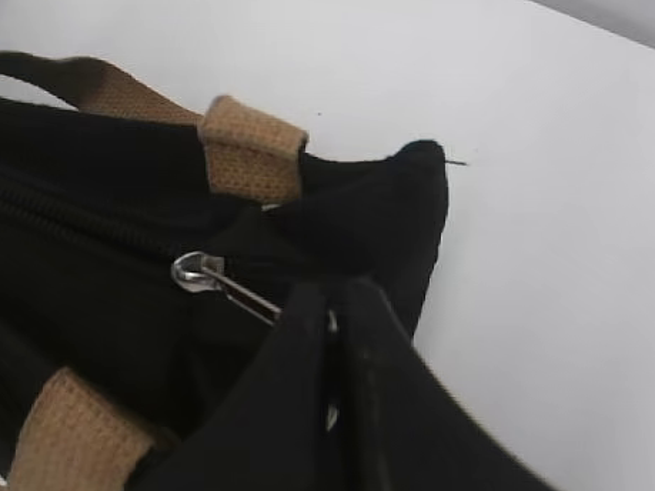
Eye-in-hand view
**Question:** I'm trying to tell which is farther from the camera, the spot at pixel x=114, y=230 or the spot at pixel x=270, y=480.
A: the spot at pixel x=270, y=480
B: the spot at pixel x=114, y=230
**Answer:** B

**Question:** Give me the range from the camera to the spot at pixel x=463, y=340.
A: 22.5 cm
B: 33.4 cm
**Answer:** B

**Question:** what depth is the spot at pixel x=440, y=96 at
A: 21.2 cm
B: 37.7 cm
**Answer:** B

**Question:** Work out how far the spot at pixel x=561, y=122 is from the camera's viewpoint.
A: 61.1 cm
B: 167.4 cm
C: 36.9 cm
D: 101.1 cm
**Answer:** C

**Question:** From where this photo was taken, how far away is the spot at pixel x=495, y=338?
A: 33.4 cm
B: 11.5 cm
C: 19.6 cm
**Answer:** A

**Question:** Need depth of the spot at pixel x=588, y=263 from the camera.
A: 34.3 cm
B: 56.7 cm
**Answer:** A

